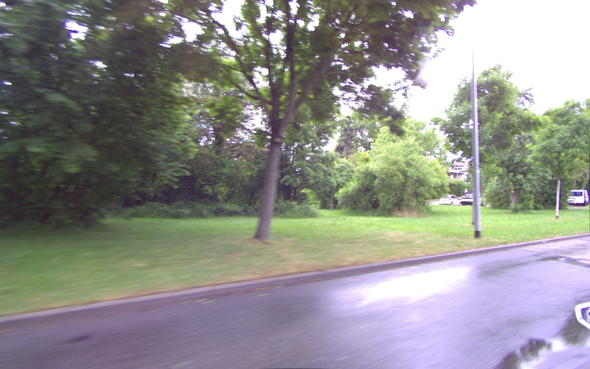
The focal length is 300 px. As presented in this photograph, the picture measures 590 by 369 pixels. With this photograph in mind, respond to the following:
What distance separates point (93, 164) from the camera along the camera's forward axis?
7801 mm

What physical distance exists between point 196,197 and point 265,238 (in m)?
13.9

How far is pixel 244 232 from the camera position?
9.31m

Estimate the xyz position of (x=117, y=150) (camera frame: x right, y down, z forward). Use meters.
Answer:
(-5.80, -1.13, 9.75)

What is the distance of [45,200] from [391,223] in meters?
12.3

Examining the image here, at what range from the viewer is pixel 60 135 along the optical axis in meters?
7.75

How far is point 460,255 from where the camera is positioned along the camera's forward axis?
7025 millimetres

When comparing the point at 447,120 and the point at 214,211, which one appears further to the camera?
the point at 214,211

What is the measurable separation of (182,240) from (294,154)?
37.4ft

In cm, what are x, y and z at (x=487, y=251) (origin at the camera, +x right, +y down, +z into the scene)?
(477, 157, 759)

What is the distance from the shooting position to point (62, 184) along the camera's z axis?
981 cm

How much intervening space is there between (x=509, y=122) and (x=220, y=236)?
39.2ft

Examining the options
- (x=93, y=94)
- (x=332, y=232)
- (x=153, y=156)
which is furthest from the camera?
(x=332, y=232)

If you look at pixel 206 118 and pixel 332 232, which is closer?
pixel 332 232

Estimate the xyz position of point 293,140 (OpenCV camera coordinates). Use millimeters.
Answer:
(-119, -1501, 10152)

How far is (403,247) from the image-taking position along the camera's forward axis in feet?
23.4

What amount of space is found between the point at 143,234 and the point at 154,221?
574cm

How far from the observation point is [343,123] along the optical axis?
19.5 m

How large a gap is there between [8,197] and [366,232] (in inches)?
427

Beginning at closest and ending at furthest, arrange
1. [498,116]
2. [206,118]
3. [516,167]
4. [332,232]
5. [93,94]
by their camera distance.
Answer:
1. [93,94]
2. [332,232]
3. [498,116]
4. [206,118]
5. [516,167]

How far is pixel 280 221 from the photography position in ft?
44.6

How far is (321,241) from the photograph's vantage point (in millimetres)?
7953
